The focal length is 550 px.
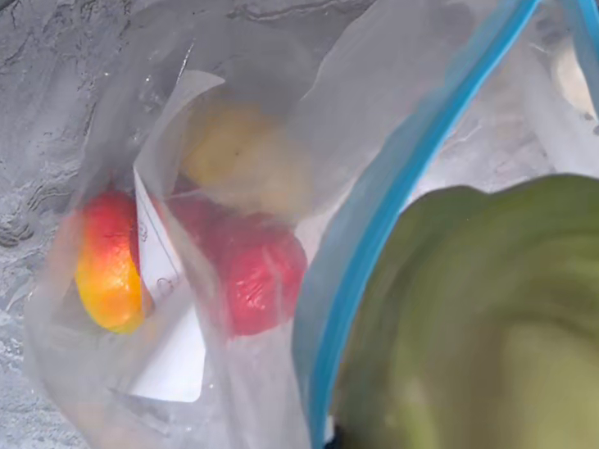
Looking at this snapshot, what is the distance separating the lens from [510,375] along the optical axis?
78 millimetres

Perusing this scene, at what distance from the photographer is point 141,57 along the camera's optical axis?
381mm

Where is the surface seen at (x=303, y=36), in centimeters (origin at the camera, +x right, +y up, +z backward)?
(0.3, 11.6, -35.2)

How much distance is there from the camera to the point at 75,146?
39.2cm

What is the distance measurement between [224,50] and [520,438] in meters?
0.331

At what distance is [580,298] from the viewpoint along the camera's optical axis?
0.254ft

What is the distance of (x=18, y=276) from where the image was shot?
0.401 m

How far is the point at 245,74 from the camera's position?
361mm

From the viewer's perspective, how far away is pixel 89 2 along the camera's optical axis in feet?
1.288

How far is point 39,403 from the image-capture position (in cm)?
39.4

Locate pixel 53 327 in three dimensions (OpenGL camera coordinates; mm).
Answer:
(-166, -64, -390)

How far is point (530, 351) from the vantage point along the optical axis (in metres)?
0.077

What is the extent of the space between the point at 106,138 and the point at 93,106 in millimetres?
24

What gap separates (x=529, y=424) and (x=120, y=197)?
303mm

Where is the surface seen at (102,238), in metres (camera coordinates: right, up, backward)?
(-0.113, -0.006, -0.328)
